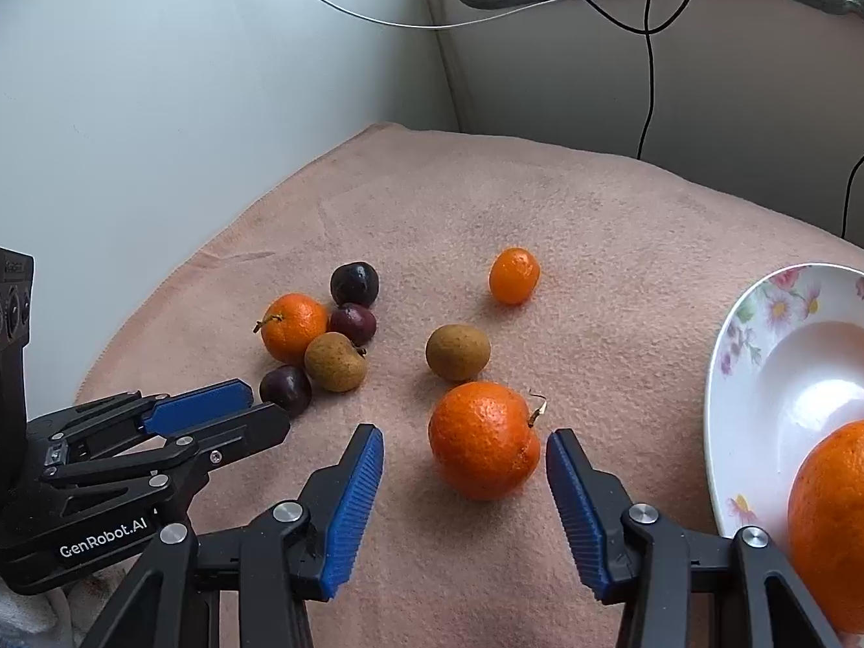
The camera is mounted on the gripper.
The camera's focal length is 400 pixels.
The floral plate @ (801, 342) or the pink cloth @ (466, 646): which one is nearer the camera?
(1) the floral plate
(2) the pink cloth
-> 2
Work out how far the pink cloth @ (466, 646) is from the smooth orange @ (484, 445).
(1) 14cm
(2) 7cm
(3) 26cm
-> 2
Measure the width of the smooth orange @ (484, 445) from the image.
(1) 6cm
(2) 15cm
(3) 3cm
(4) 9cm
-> 3
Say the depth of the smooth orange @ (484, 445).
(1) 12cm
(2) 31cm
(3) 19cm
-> 1
